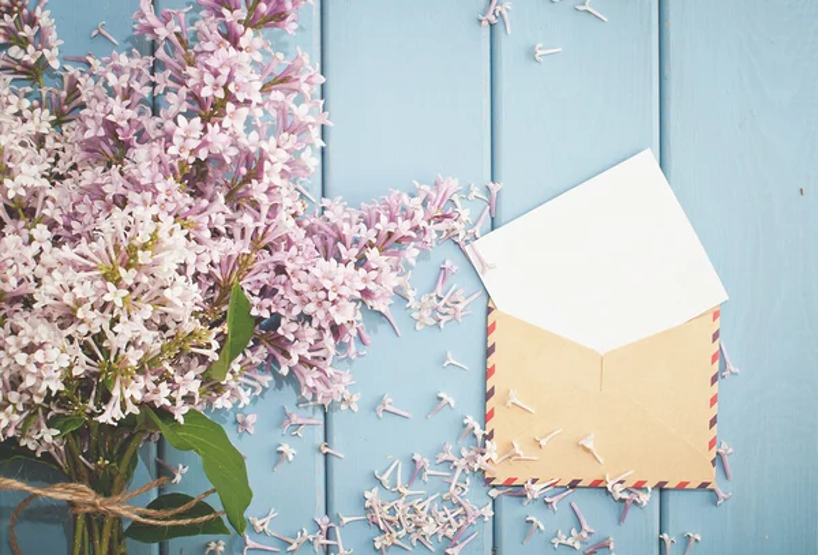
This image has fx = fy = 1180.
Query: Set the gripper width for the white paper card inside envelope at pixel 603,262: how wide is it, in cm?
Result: 10.7 cm.
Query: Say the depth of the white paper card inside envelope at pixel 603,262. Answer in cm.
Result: 73.5 cm.
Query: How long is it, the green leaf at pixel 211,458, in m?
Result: 0.080 m.
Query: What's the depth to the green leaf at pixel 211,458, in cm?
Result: 60.2 cm.
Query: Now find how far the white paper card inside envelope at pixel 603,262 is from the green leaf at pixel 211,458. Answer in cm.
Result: 27.7 cm.
